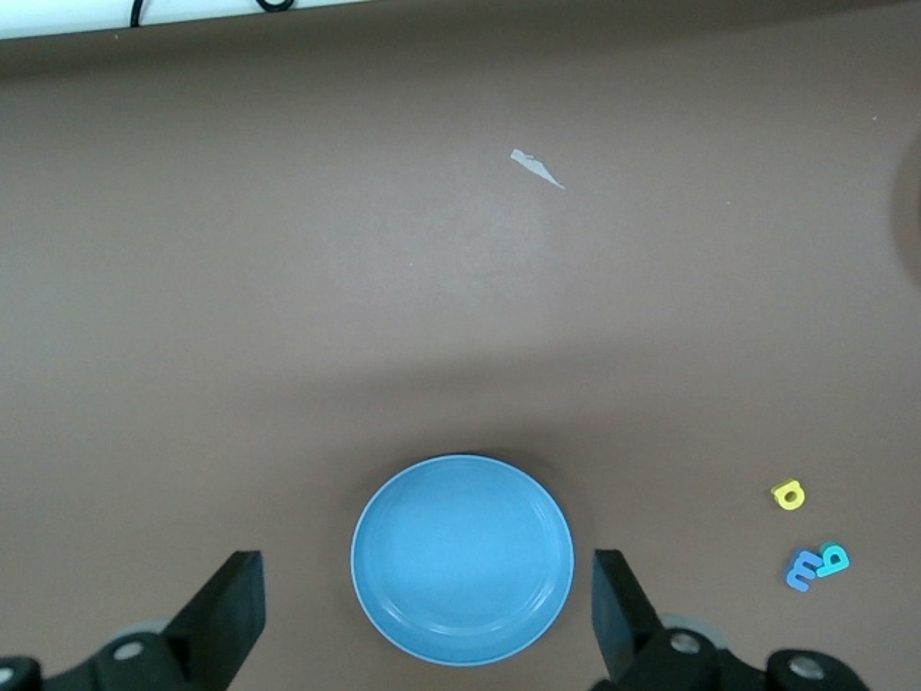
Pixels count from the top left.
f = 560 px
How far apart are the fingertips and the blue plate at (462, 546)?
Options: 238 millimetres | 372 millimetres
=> 372 millimetres
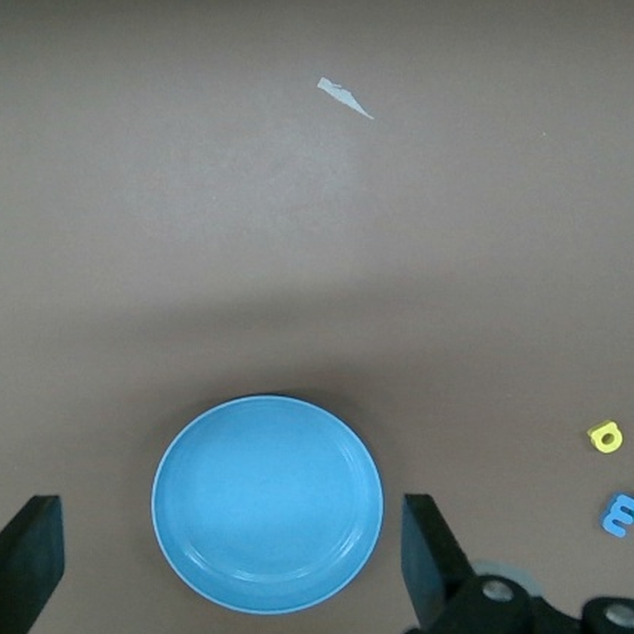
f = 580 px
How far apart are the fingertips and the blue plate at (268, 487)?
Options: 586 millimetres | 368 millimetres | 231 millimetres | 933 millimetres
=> 368 millimetres
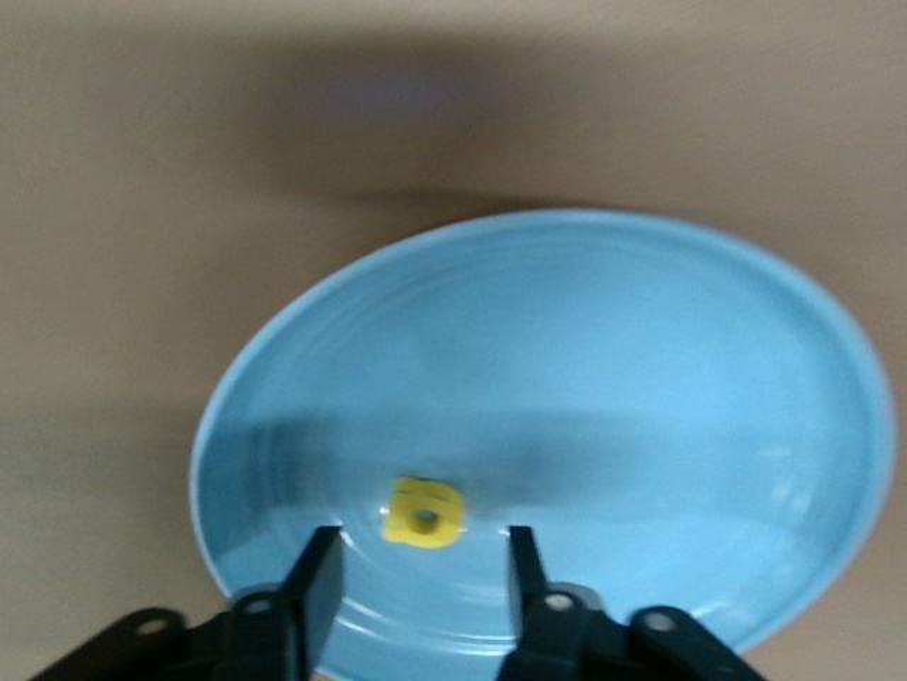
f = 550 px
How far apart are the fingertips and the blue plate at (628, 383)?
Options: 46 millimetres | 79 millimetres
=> 79 millimetres
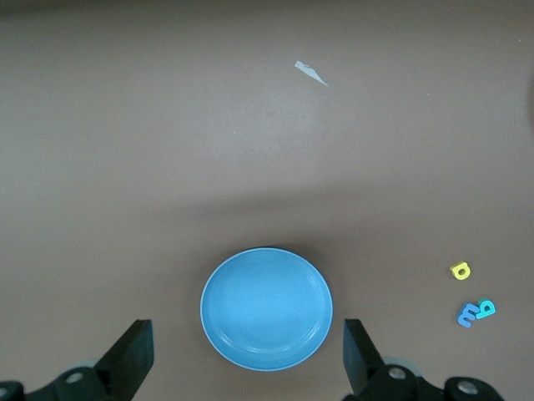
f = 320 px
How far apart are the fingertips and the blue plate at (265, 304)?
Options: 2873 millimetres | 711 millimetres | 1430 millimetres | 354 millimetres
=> 354 millimetres
